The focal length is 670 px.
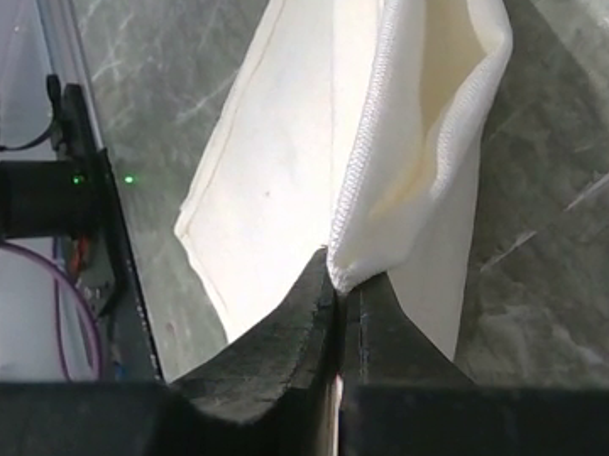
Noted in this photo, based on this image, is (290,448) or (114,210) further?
(114,210)

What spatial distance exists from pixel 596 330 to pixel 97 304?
431mm

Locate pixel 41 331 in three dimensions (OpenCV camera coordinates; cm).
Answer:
(-26.4, 10.4, 70.8)

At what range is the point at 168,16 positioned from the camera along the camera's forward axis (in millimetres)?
435

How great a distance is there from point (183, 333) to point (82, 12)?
0.316 m

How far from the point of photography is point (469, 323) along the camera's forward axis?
0.770 ft

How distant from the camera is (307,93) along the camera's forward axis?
303mm

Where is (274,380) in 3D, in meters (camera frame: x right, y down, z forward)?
(-0.003, 0.018, 0.080)

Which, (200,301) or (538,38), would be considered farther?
(200,301)

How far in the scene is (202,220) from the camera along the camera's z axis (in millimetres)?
397

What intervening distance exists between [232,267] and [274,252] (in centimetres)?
4.6

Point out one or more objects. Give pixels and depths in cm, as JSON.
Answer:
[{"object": "cloth", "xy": [393, 36], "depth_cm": 17.1}]

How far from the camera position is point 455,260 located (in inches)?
8.33

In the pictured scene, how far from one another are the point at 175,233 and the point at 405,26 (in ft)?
0.966

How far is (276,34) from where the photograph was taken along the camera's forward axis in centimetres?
32.4

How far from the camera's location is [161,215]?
0.457 meters

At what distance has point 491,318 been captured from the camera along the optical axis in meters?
0.226

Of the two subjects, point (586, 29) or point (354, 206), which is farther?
point (586, 29)
